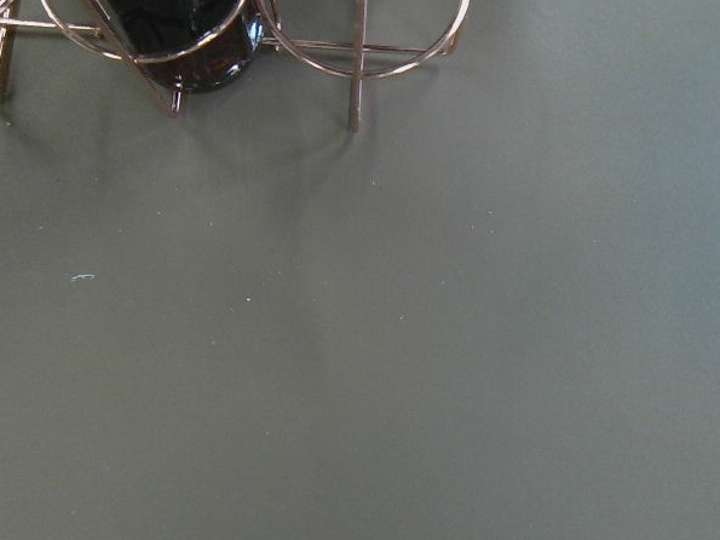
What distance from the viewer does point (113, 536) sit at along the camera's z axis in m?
0.253

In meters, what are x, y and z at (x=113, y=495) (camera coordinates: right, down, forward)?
(-0.111, 0.102, 0.256)

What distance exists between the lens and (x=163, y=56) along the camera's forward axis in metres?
0.225

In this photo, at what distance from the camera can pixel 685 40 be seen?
0.294m

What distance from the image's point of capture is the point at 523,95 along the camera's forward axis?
11.32 inches

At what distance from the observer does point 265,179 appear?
0.914ft

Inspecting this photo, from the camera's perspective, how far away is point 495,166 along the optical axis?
0.923 ft

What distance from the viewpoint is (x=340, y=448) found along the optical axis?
0.261 m

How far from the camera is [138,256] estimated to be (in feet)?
0.892

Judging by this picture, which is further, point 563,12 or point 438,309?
point 563,12

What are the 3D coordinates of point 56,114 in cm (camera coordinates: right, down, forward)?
(-15.1, -7.7, 28.1)

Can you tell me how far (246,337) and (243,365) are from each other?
1.3 cm

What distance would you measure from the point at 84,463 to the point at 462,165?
0.227 metres

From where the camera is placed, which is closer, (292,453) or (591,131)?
(292,453)

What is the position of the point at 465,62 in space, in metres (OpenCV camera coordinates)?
(0.054, -0.107, 0.290)

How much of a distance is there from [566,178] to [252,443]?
0.655 feet

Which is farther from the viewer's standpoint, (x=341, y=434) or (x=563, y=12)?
(x=563, y=12)

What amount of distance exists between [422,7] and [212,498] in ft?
0.862

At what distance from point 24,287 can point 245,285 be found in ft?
0.340

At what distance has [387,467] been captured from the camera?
0.260 metres

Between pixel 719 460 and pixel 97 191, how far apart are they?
0.324 m
